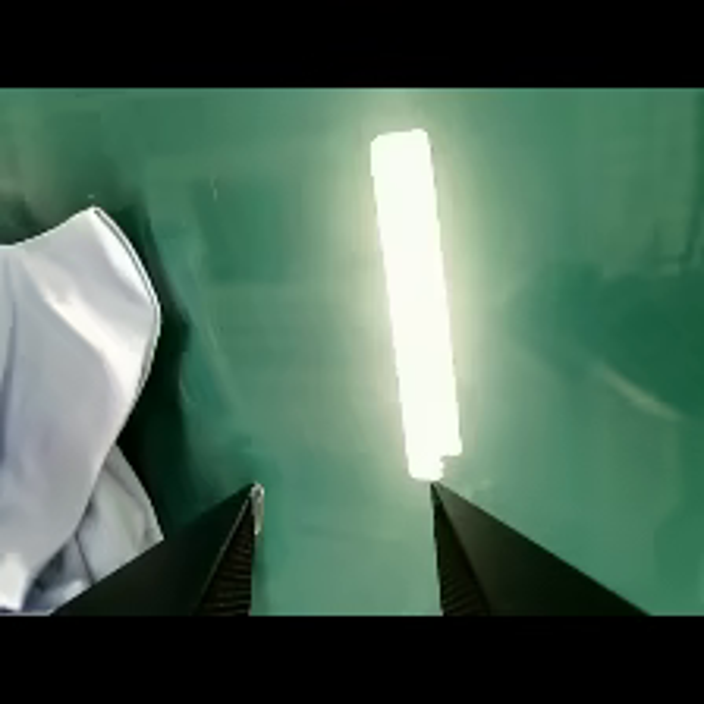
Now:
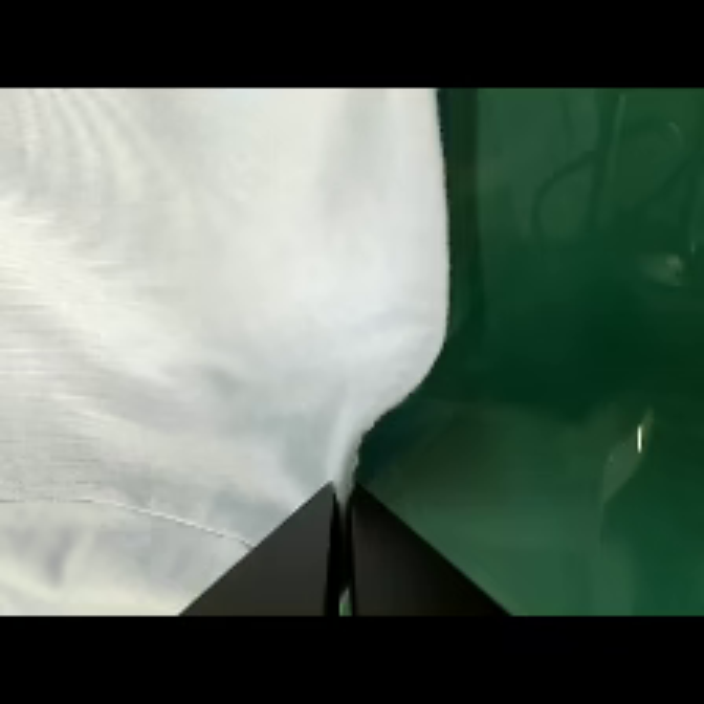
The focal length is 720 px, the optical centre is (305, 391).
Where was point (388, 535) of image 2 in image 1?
on the gripper
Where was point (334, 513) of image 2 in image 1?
on the gripper
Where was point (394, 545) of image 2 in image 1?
on the gripper
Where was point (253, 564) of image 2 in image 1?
on the gripper
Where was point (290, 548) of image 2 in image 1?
on the gripper
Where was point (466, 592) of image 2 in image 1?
on the gripper
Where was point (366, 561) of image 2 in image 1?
on the gripper
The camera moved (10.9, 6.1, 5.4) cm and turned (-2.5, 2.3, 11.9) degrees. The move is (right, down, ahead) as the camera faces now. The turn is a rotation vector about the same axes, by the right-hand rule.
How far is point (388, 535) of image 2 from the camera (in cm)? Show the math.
In image 1: it moves with the camera, so can't triangulate
Estimated depth ≈ 13.2 cm
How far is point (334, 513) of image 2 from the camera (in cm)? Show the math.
In image 1: it moves with the camera, so can't triangulate
Estimated depth ≈ 14.5 cm
